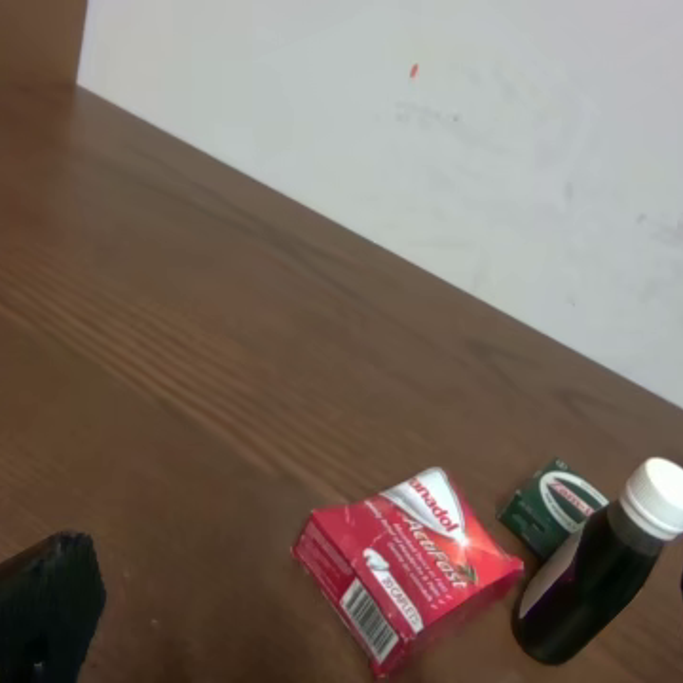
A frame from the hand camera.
Aligning the claw with the bottle at [590, 577] in the gripper frame takes 3.8 inches right and 5.6 inches down.
Seen from the wrist camera, the red Panadol box at [397, 551] is offset from the fingertips by 0.4 inches right.
For the white cap at [663, 499] versus the green packet at [549, 509], the item nearer the tool tip is the white cap.
